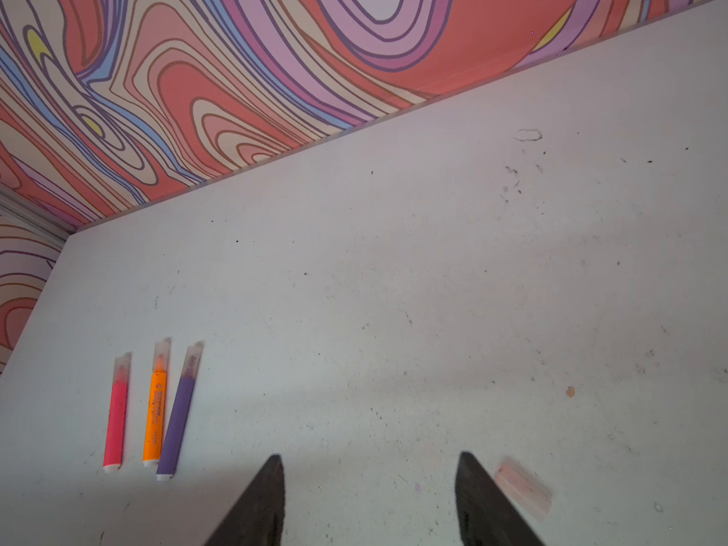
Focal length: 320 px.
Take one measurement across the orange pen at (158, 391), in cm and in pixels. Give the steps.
Physical size ≈ 14.3 cm
Edge pixels: (150, 466), (164, 339)
Size in pixels = √((164 - 150)² + (466 - 339)²) = 128 px
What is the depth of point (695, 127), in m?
0.309
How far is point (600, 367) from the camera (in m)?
0.251
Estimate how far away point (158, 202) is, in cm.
61.7
